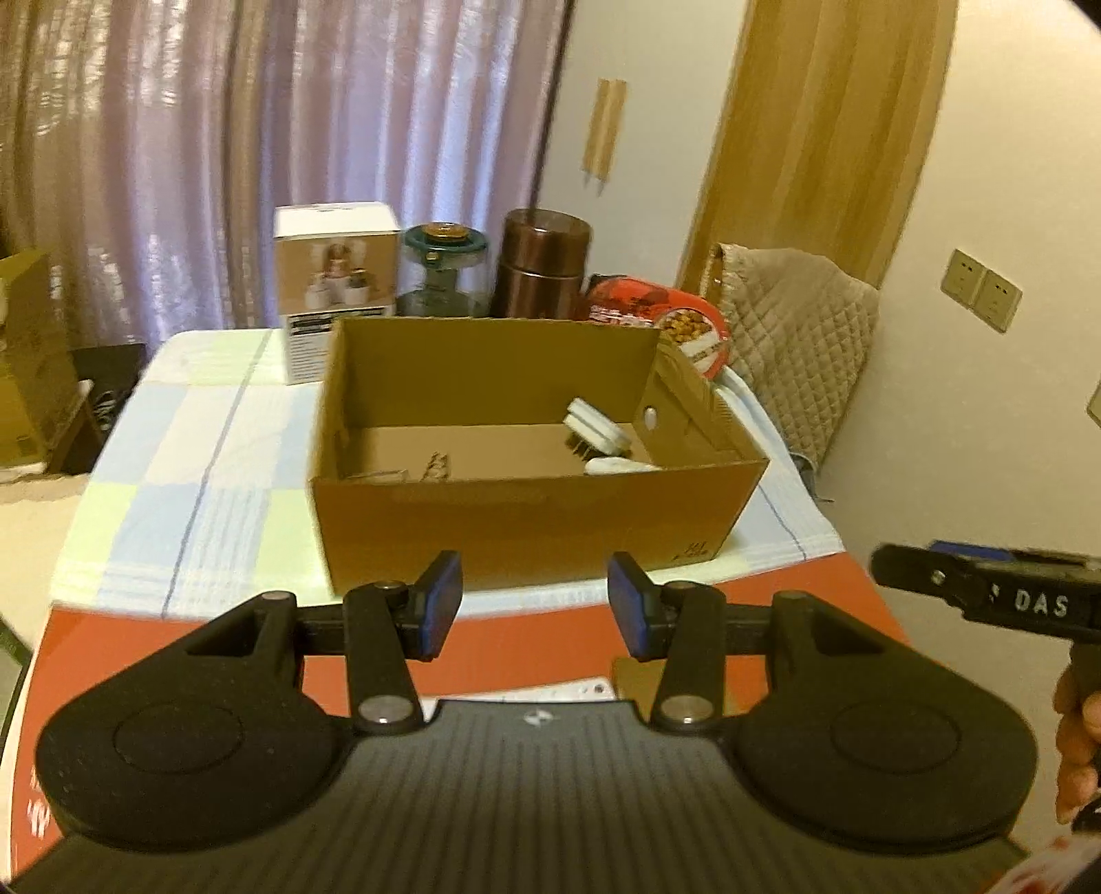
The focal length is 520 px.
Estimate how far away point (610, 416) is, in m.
0.581
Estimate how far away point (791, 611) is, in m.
0.085
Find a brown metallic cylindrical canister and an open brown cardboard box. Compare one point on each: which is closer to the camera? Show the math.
Brown metallic cylindrical canister: at (543, 265), depth: about 56.4 cm
Open brown cardboard box: at (522, 522), depth: about 33.8 cm
Depths: 33.8 < 56.4
Answer: open brown cardboard box
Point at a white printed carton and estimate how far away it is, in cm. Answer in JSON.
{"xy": [336, 274], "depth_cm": 48.7}
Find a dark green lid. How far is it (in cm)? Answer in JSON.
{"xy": [445, 244], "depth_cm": 53.6}
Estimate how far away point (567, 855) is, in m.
0.037
